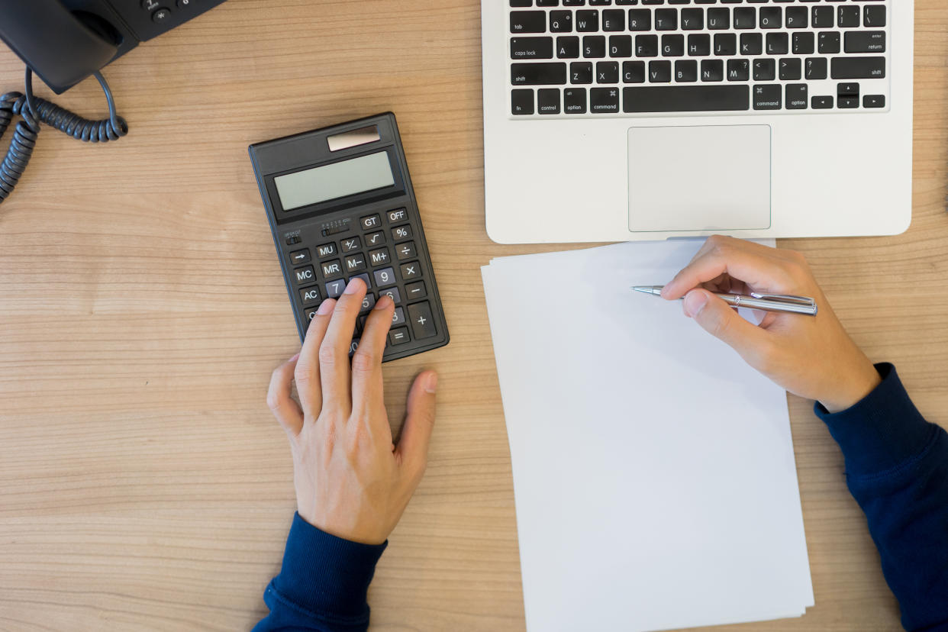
**Question:** Find the true width of the silver ballpoint pen at <752, 301>. (Unit: cm) Digits only.
**Answer:** 1.1

**Question:** Let me know the length of the keyboard key at <685, 98>. (Unit: cm) Digits only.
**Answer:** 9.4

**Question:** The blue sweater cuff at <878, 427> width in cm? Digits only.
**Answer:** 6.3

**Question:** Tell me how far into the scene the pen clip sits, measured from the camera. (Unit: cm) Digits only.
**Answer:** 49.1

**Question:** how long the pen clip is in cm? Digits only.
**Answer:** 4.5

**Question:** Whats the length of the silver ballpoint pen at <752, 301>
(Unit: cm) Digits only.
**Answer:** 12.8

